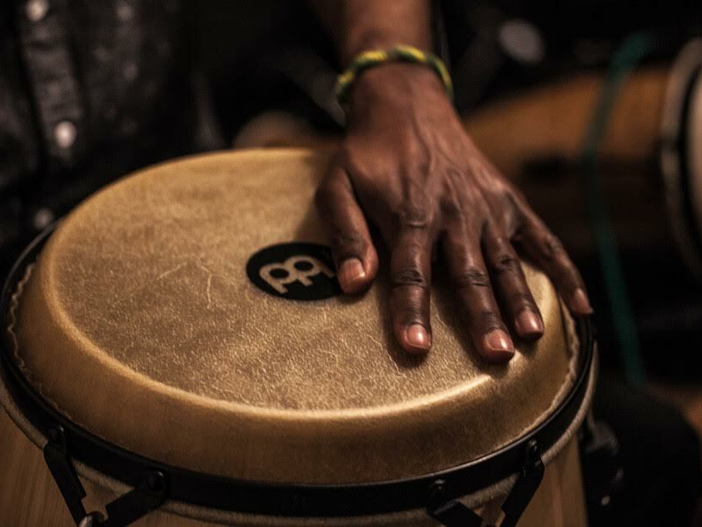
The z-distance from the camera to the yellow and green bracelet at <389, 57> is 89.5 cm.
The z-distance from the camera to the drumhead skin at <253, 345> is 66.3 cm.
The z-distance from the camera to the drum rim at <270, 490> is 62.0 cm.
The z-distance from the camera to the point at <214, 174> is 80.5 cm.
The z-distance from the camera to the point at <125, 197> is 76.6 cm.
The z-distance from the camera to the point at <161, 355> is 65.3 cm.
